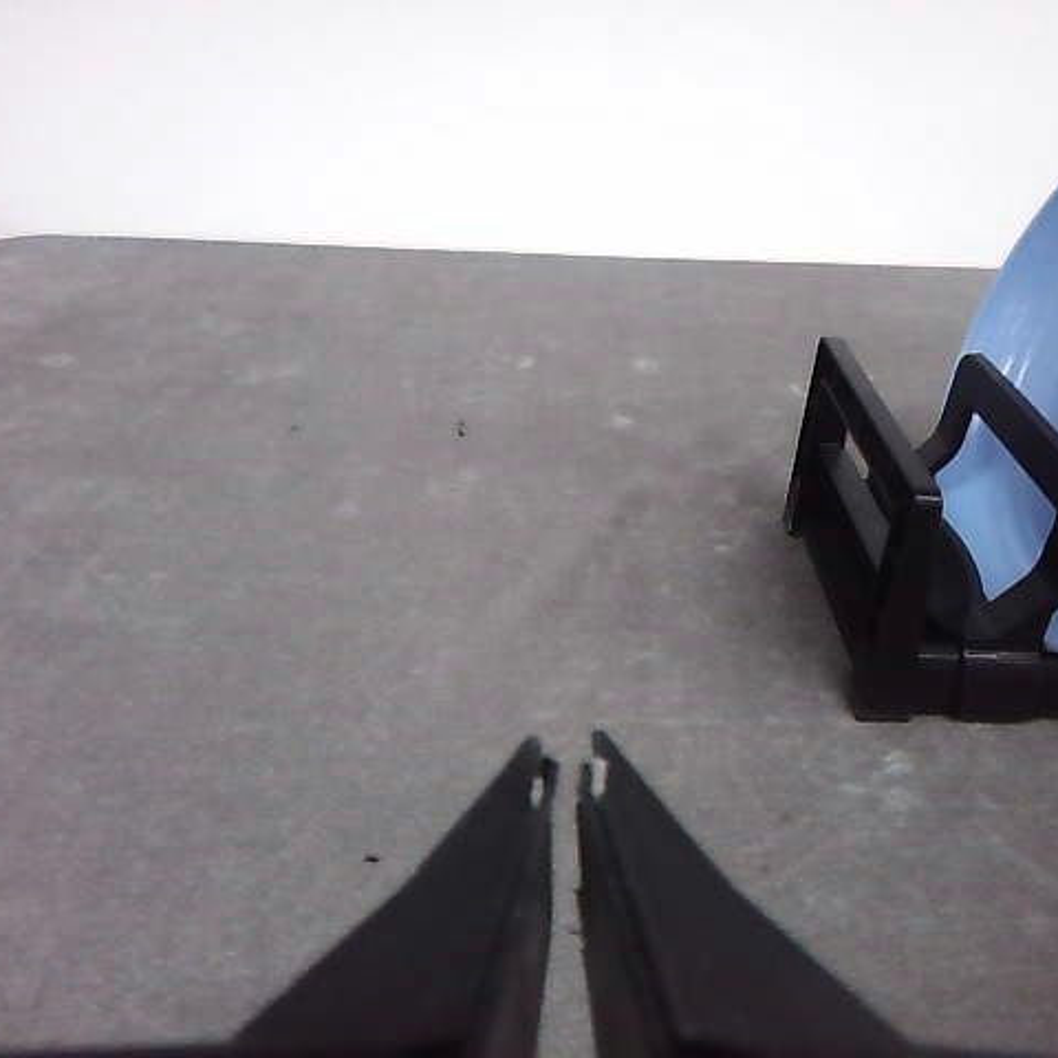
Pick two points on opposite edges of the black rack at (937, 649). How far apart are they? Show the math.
True span ≈ 10.7 cm
Edge pixels: (1012, 719), (1017, 391)
Apparent span = √((1017 − 1012)² + (719 − 391)²) = 328 px
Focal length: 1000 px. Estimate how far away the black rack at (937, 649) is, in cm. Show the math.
Distance = focal length × true span / apparent span = 1000 × 10.7 / 328 = 32.6 cm
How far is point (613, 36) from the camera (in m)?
0.65
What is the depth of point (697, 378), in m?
0.54
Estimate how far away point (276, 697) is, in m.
0.31
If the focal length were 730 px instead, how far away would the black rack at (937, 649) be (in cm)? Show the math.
Distance = focal length × true span / apparent span = 730 × 10.7 / 328 = 23.8 cm
